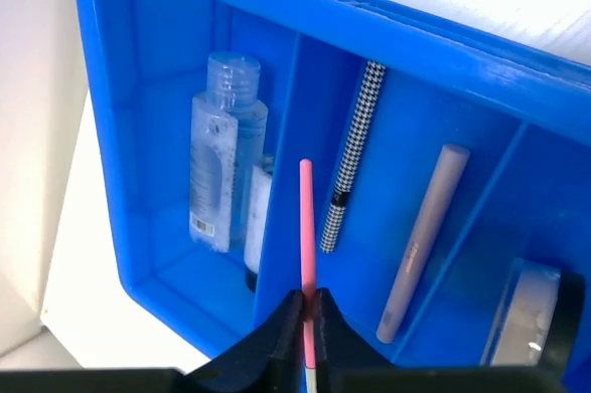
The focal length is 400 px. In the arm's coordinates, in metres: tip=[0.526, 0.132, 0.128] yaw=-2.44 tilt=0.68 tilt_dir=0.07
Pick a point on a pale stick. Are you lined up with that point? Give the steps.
Pale stick: pixel (423, 242)
Going straight down, the gripper lands at: (405, 213)
Gap right in the image ≈ 0.016 m
Gap up in the image ≈ -0.008 m
Image right, in the arm's axes = (cos(yaw), sin(yaw)) = (cos(-2.44), sin(-2.44)) = (-0.764, -0.645)
Image up, in the arm's axes = (-sin(yaw), cos(yaw)) = (0.645, -0.764)
Move = gap right × image right + gap up × image up = 0.016 × (-0.764, -0.645) + (-0.008) × (0.645, -0.764) = (-0.017, -0.004) m
Target = tip + move = (0.526, 0.132) + (-0.017, -0.004) = (0.509, 0.128) m
Length of the move = √((-0.017)² + (-0.004)²) = 0.017 m
Lined up (within 0.02 m)? 0.017 < 0.02, so yes
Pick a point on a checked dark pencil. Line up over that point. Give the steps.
Checked dark pencil: pixel (352, 151)
Going straight down, the gripper lands at: (405, 213)
Gap right in the image ≈ -0.027 m
Gap up in the image ≈ 0.033 m
Image right, in the arm's axes = (cos(yaw), sin(yaw)) = (cos(-2.44), sin(-2.44)) = (-0.764, -0.645)
Image up, in the arm's axes = (-sin(yaw), cos(yaw)) = (0.645, -0.764)
Move = gap right × image right + gap up × image up = -0.027 × (-0.764, -0.645) + 0.033 × (0.645, -0.764) = (0.042, -0.008) m
Target = tip + move = (0.526, 0.132) + (0.042, -0.008) = (0.568, 0.124) m
Length of the move = √(0.042² + (-0.008)²) = 0.043 m
Already lined up (within 0.02 m)? 0.043 ≥ 0.02, so no
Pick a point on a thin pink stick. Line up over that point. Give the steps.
Thin pink stick: pixel (307, 231)
Going straight down, the gripper lands at: (405, 213)
Gap right in the image ≈ -0.006 m
Gap up in the image ≈ 0.022 m, ignoring height (the point only appears below the landing spot because of the viewpoint)
Image right, in the arm's axes = (cos(yaw), sin(yaw)) = (cos(-2.44), sin(-2.44)) = (-0.764, -0.645)
Image up, in the arm's axes = (-sin(yaw), cos(yaw)) = (0.645, -0.764)
Move = gap right × image right + gap up × image up = -0.006 × (-0.764, -0.645) + 0.022 × (0.645, -0.764) = (0.019, -0.013) m
Target = tip + move = (0.526, 0.132) + (0.019, -0.013) = (0.545, 0.119) m
Length of the move = √(0.019² + (-0.013)²) = 0.023 m
Already lined up (within 0.02 m)? 0.023 ≥ 0.02, so no
